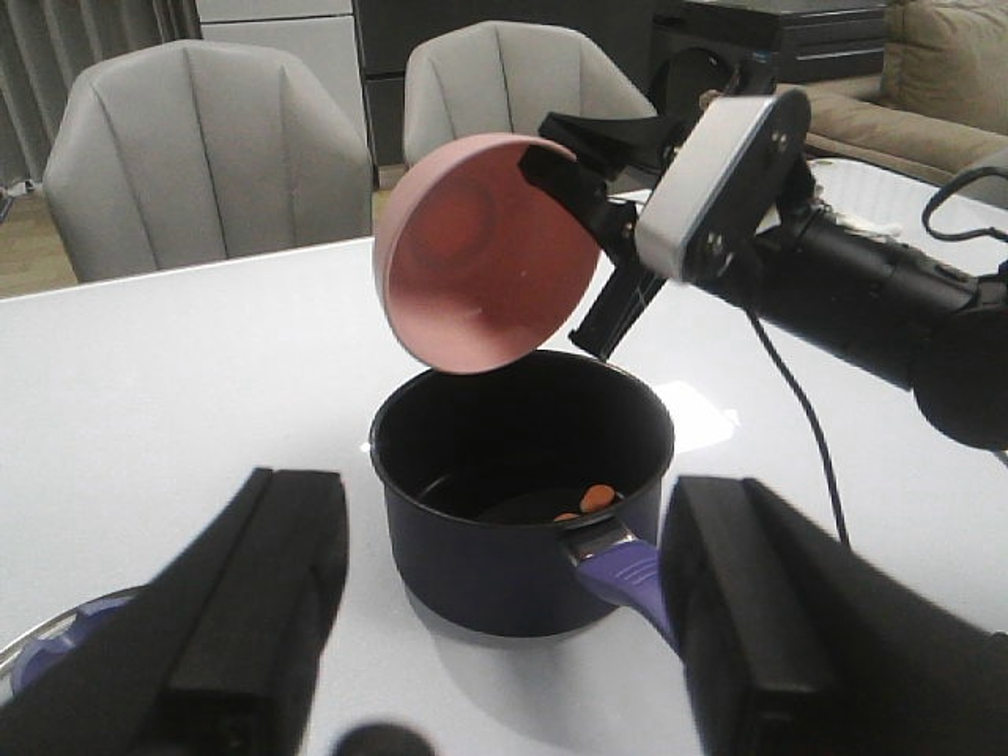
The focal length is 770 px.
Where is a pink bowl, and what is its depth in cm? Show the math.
Location: (484, 266)
Endpoints: (454, 141), (512, 361)
Span in the image = √((512 - 454)² + (361 - 141)²) = 228 px
Physical span ≈ 12.4 cm
Distance = focal length × physical span / span in the image = 770 × 12.4 / 228 = 41.9 cm
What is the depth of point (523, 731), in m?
0.369
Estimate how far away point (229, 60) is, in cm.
117.7
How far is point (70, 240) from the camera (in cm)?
105.0
